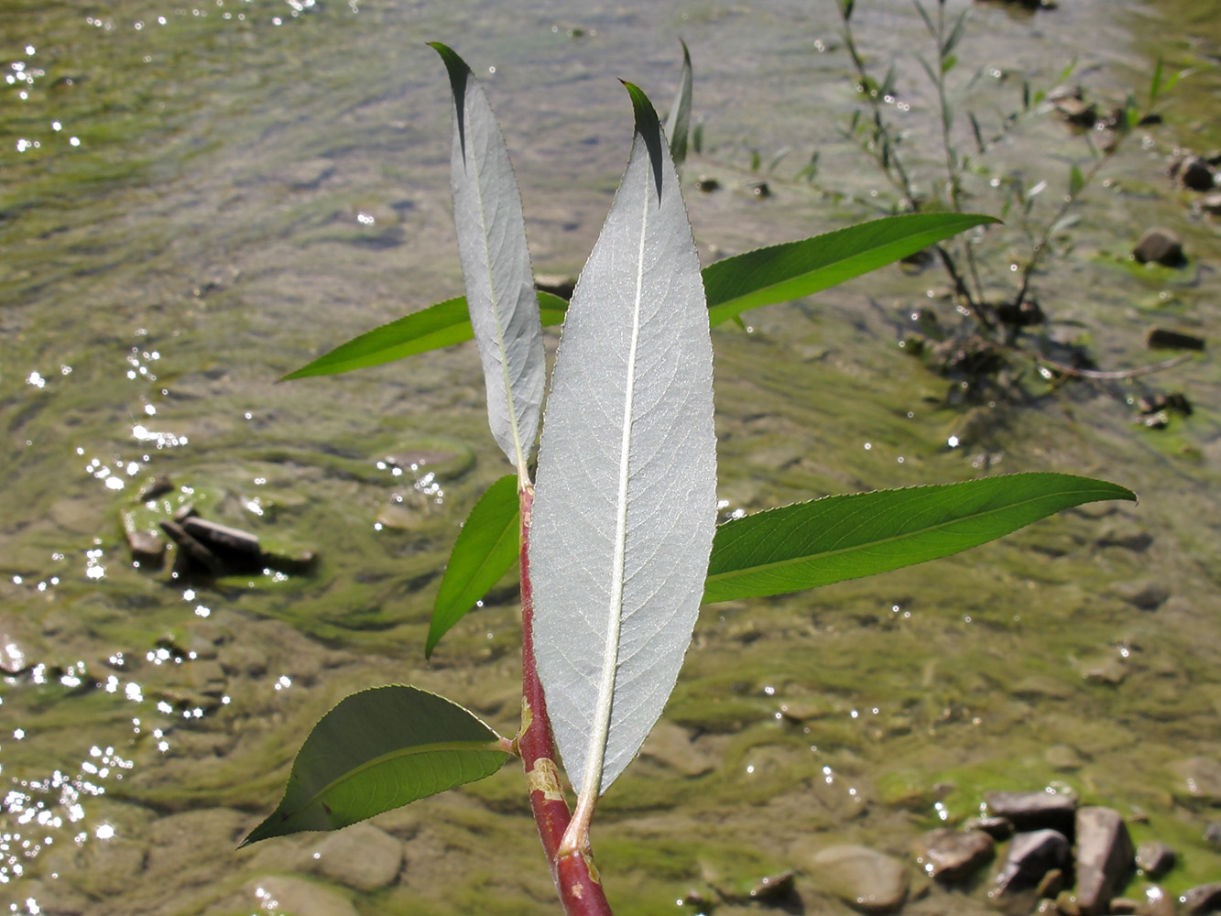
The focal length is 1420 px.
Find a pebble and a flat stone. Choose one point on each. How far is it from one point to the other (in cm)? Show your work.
Pebble: pixel (359, 857), depth ≈ 86.1 cm
Flat stone: pixel (1034, 810), depth ≈ 94.0 cm
Gap across the image ≈ 43.1 cm
Depth gap = 94.0 − 86.1 = 7.9 cm
Straight-line distance = √(gap across the image² + depth gap²) = √(43.1² + 7.9²) = 43.8 cm
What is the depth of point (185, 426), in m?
1.247
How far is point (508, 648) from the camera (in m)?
1.059
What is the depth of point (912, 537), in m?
0.490
